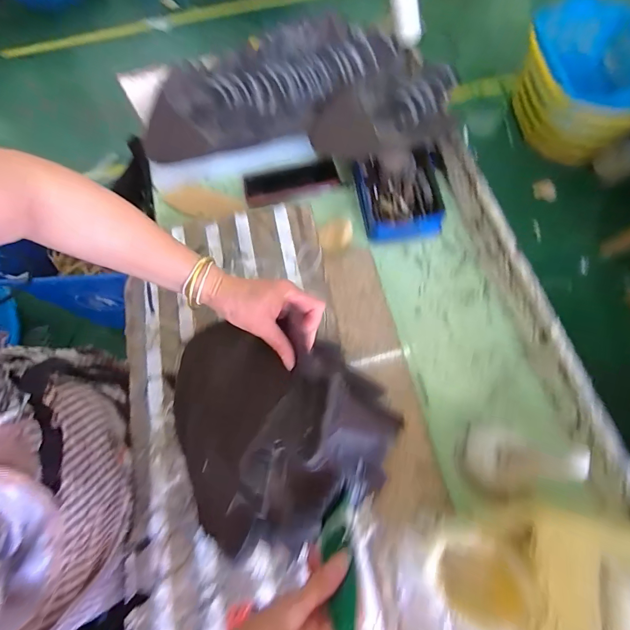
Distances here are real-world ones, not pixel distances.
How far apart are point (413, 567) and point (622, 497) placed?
24.9cm

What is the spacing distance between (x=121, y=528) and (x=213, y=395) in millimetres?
186

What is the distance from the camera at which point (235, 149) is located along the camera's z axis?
2.067 feet

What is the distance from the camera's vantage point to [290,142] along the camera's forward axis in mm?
629

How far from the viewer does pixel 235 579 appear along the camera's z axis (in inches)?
16.25

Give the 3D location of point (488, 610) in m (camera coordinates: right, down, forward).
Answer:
(0.161, 0.274, 0.332)

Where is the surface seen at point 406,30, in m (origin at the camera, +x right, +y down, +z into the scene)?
(0.160, -0.500, 0.629)

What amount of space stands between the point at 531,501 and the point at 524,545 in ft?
0.18

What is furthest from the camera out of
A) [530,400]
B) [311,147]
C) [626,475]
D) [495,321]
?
[311,147]

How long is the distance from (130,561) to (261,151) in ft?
2.08

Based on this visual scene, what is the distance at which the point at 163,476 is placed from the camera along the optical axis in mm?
458

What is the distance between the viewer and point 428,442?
460 millimetres

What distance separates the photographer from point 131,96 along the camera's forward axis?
26.82 inches

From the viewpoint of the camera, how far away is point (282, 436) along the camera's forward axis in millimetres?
343

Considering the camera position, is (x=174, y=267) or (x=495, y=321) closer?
(x=174, y=267)

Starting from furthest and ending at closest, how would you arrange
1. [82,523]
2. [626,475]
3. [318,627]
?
[626,475] > [82,523] > [318,627]

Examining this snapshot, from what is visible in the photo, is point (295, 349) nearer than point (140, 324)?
Yes

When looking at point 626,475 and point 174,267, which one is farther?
point 626,475

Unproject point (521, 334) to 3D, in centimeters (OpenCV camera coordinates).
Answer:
(30.5, 2.9, 53.0)

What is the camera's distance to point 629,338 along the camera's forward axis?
1.27 metres

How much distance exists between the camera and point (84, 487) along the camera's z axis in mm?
351

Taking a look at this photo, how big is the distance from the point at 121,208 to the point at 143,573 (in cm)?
40.7

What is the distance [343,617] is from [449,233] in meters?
0.53
